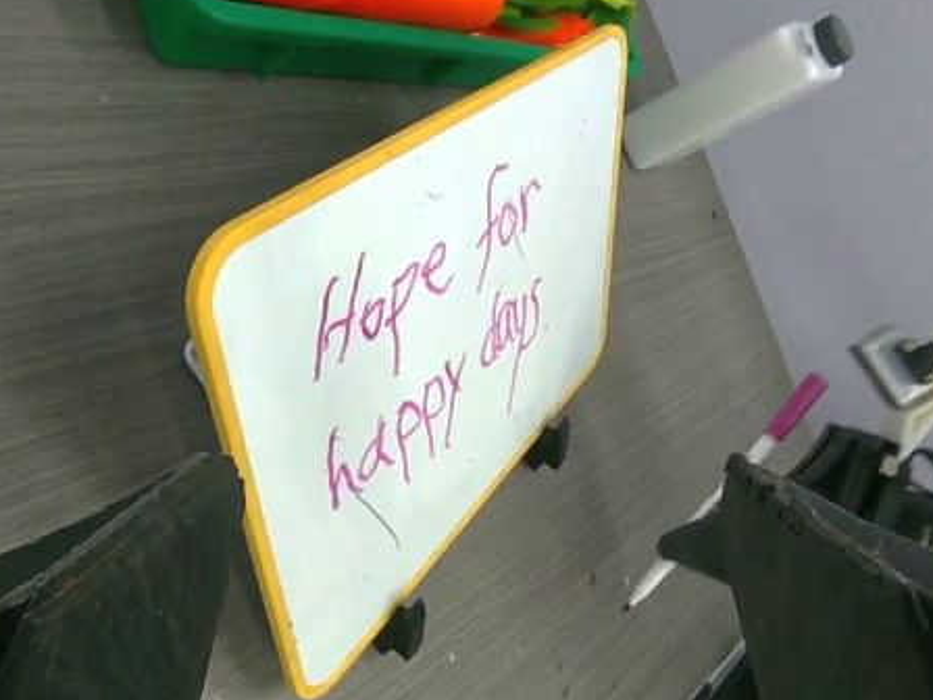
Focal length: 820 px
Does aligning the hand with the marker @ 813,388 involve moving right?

Yes

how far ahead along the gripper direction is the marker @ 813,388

Around 7.8 inches

